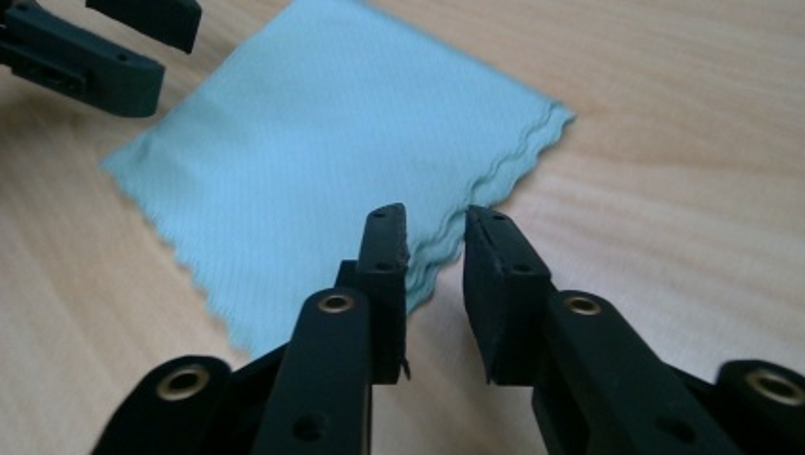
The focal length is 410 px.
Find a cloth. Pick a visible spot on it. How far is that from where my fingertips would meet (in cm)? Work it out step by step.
Where the fingertips would meet: pixel (434, 251), depth: about 11.2 cm
Cloth: pixel (348, 118), depth: about 16.5 cm
Forward = object depth - fingertip depth = 16.5 - 11.2 = 5.3 cm
Right of the fingertips: about -3.0 cm
Down from the fingertips: about -5.0 cm
Distance = sqrt(forward^2 + right^2 + down^2) = sqrt(5.3^2 + (-3.0)^2 + (-5.0)^2) = 7.9 cm
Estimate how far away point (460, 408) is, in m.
0.104
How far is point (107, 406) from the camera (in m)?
0.119
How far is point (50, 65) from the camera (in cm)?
12.8
